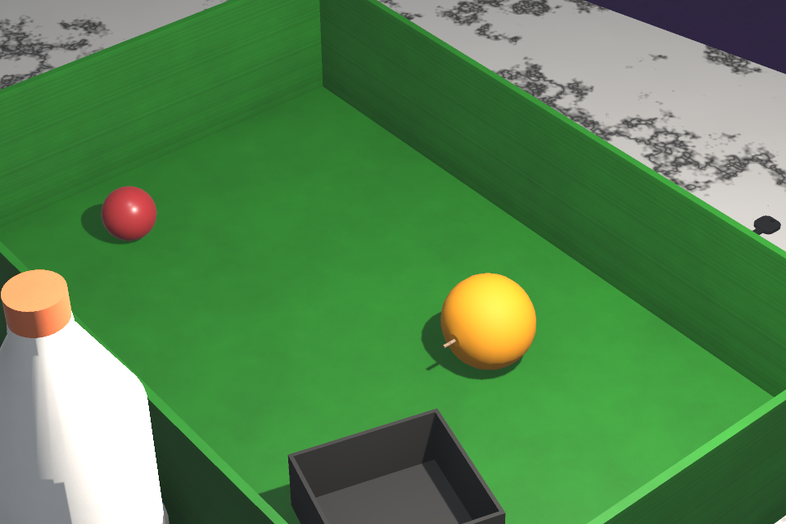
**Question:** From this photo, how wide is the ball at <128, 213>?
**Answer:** I'd say 0.04 m.

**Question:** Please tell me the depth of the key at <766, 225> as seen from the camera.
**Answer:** The camera is 1.27 m from the key at <766, 225>.

